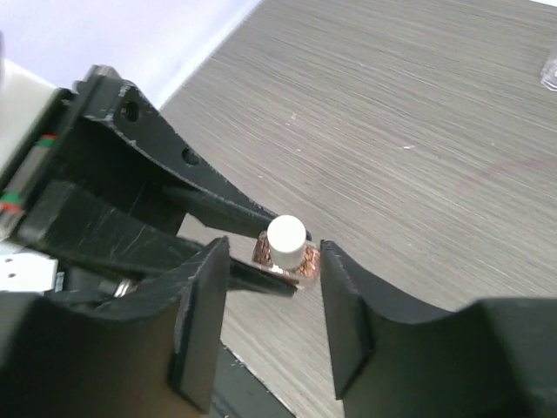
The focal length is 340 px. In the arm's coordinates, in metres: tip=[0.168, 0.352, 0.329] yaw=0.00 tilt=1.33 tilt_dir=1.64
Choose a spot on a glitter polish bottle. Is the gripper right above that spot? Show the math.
Glitter polish bottle: at (283, 252)
Going straight down, the gripper lands at: (273, 249)
Gap right in the picture ≈ 0.007 m
Gap up in the picture ≈ -0.005 m
Picture right, in the arm's axes = (cos(yaw), sin(yaw)) = (cos(0.00), sin(0.00)) = (1.000, 0.000)
Picture up, in the arm's axes = (-sin(yaw), cos(yaw)) = (0.000, 1.000)
Move = gap right * picture right + gap up * picture up = 0.007 * (1.000, 0.000) + (-0.005) * (0.000, 1.000) = (0.007, -0.005) m
Target = tip + move = (0.168, 0.352) + (0.007, -0.005) = (0.175, 0.347) m
Distance to move = sqrt(0.007^2 + (-0.005)^2) = 0.009 m
Lined up (within 0.02 m)? 0.009 < 0.02, so yes
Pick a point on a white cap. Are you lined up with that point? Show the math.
White cap: at (287, 230)
Going straight down, the gripper lands at: (273, 249)
Gap right in the picture ≈ 0.010 m
Gap up in the picture ≈ 0.003 m
Picture right, in the arm's axes = (cos(yaw), sin(yaw)) = (cos(0.00), sin(0.00)) = (1.000, 0.000)
Picture up, in the arm's axes = (-sin(yaw), cos(yaw)) = (0.000, 1.000)
Move = gap right * picture right + gap up * picture up = 0.010 * (1.000, 0.000) + 0.003 * (0.000, 1.000) = (0.010, 0.003) m
Target = tip + move = (0.168, 0.352) + (0.010, 0.003) = (0.178, 0.355) m
Distance to move = sqrt(0.010^2 + 0.003^2) = 0.010 m
Lined up (within 0.02 m)? 0.010 < 0.02, so yes
